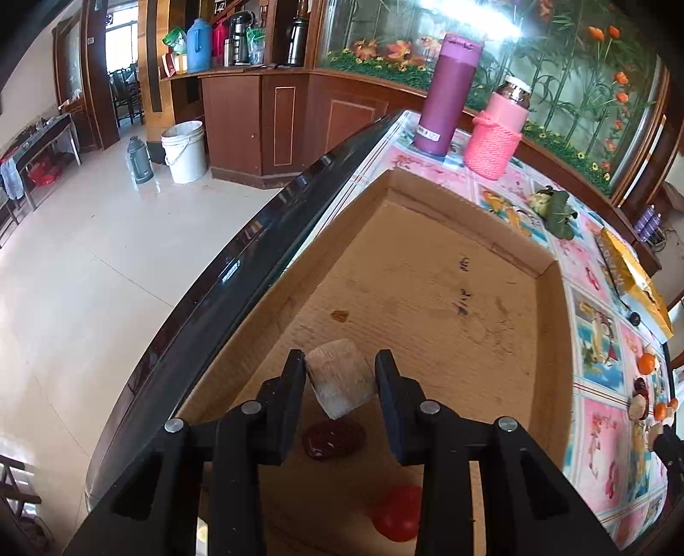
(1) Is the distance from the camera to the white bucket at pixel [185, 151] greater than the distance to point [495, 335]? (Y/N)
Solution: Y.
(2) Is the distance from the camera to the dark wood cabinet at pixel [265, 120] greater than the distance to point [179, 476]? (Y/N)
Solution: Y.
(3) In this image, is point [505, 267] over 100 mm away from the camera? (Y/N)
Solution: Y.
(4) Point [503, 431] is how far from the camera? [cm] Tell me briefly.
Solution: Point [503, 431] appears at a camera distance of 6.1 cm.
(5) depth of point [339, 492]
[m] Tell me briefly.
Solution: The distance between the lens and point [339, 492] is 0.109 m.
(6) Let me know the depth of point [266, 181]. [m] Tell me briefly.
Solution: Point [266, 181] has a depth from the camera of 1.428 m.
